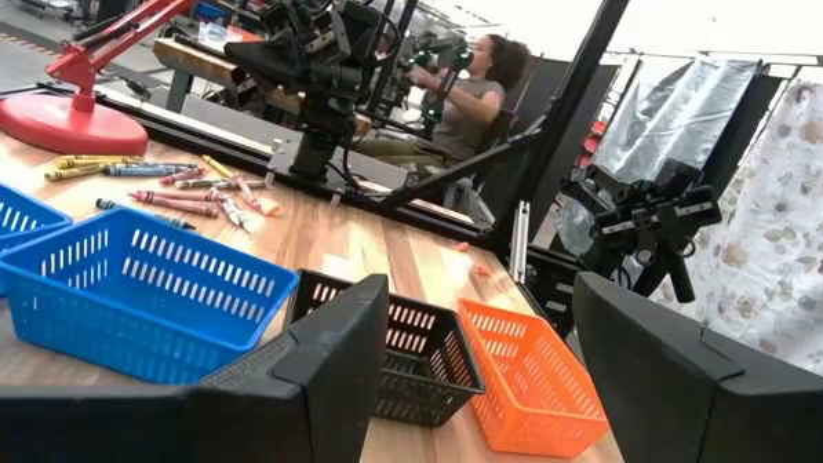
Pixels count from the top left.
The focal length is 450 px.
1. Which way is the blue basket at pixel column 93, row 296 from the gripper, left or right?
left
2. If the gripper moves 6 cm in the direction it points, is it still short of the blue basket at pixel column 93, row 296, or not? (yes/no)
yes
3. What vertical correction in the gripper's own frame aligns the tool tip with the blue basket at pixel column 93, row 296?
7.7 cm down
